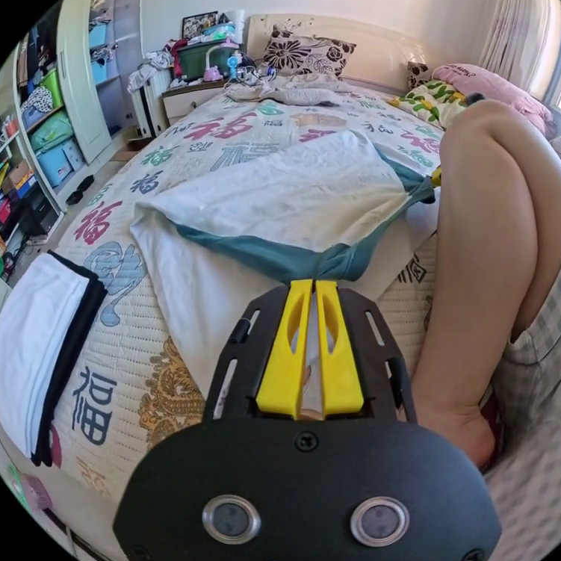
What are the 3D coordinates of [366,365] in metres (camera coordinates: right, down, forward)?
(0.031, 0.032, 0.069)

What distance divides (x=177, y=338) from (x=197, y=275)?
0.077 metres

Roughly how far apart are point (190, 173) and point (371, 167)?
0.367 metres

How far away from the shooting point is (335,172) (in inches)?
13.77

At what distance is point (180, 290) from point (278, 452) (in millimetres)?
229

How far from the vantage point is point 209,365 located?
19.5cm

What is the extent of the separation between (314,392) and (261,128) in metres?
0.631

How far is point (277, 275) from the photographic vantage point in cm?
23.3

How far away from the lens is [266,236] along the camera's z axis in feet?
0.867

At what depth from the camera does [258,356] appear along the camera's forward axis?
7.8cm

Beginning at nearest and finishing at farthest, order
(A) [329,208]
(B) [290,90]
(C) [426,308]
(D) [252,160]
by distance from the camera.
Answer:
(C) [426,308] < (A) [329,208] < (D) [252,160] < (B) [290,90]

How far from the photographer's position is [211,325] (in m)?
0.215

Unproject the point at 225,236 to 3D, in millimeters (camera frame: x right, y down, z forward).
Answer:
(-73, -57, 269)

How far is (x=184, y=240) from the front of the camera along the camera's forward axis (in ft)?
0.906

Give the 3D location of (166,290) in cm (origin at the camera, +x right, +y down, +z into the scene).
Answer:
(-13.9, 1.3, 23.9)

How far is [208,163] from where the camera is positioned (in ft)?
1.262

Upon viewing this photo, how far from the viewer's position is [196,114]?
0.675m

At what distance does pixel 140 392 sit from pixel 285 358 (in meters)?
0.207

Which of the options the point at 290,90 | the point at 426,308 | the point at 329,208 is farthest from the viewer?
the point at 290,90

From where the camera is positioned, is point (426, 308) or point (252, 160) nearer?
point (426, 308)

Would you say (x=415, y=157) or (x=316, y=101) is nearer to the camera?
(x=415, y=157)

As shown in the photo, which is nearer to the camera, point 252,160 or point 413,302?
point 413,302

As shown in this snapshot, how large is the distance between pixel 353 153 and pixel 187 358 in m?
0.491
